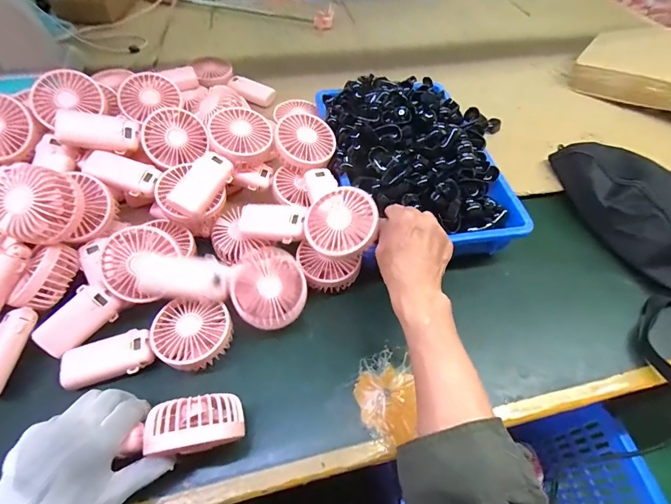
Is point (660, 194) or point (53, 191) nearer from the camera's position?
point (53, 191)

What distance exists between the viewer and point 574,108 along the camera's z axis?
2.449ft

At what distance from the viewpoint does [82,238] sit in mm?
450

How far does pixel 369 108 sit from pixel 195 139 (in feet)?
0.904

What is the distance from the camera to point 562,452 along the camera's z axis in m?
0.871

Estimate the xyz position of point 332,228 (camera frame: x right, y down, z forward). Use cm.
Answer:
(-0.3, -2.8, 42.1)

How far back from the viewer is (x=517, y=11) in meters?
1.151

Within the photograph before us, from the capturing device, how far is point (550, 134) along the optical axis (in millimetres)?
713

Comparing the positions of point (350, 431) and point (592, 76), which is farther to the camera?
point (592, 76)

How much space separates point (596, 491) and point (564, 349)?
21.49 inches

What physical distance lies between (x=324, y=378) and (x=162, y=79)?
0.499m

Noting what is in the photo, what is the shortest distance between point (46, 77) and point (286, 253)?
385 mm

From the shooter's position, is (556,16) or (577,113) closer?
(577,113)

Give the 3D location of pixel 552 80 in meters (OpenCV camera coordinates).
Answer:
(0.504, -0.397, 0.830)

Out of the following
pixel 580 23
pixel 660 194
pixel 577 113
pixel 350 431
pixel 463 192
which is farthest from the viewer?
pixel 580 23

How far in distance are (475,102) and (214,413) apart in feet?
2.599

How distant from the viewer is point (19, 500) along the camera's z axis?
282 millimetres

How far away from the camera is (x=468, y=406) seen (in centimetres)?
30.3

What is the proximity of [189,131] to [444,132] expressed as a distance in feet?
1.212

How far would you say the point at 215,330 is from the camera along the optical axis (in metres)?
0.430

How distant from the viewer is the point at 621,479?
2.324ft

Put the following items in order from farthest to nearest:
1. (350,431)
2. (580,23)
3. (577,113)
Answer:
(580,23) > (577,113) > (350,431)

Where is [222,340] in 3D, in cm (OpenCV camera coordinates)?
(-12.8, 10.0, 40.5)
